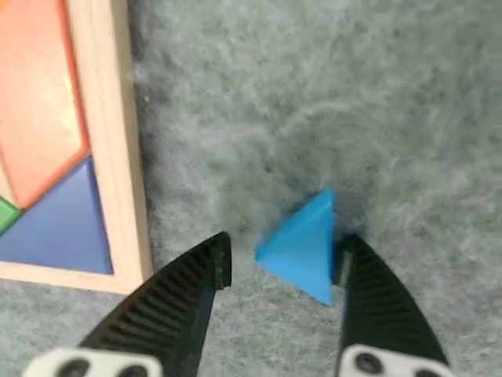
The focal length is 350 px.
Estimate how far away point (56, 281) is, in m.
0.13
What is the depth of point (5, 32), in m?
0.08
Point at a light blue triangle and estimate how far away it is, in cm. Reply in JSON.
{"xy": [302, 250], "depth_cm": 10.9}
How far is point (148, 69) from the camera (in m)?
0.09
